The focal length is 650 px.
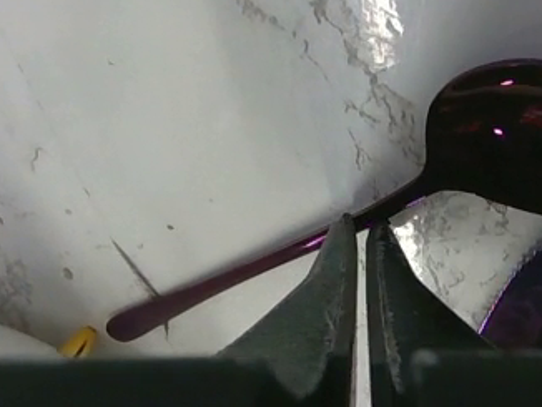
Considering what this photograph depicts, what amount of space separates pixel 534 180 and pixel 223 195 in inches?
3.27

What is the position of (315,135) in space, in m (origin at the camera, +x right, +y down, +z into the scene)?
(0.010, -0.015, 0.141)

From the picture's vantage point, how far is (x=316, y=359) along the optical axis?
77 mm

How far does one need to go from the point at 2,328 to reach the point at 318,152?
159 mm

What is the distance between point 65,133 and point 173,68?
0.154 feet

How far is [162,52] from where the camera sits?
0.14 meters

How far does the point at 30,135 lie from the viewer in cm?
18.4

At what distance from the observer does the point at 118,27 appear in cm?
14.1

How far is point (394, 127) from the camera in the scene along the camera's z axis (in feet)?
0.43

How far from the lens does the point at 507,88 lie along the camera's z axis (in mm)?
105

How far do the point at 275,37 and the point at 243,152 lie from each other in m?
0.04

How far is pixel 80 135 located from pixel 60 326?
0.12 metres

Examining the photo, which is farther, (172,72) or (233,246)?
(233,246)

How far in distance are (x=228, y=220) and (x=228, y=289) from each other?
33 millimetres

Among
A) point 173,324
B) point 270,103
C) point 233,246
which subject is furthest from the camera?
point 173,324

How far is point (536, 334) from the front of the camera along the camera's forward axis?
0.15 m

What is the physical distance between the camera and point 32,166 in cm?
19.4

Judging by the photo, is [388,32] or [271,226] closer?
[388,32]

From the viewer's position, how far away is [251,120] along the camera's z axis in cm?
14.5

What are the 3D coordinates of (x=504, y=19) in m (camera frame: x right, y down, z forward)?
(0.039, -0.031, 0.103)

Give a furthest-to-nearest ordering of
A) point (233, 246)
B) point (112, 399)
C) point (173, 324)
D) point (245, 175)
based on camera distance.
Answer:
point (173, 324), point (233, 246), point (245, 175), point (112, 399)

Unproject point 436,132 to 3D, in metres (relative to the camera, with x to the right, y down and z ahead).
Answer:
(0.031, -0.014, 0.120)
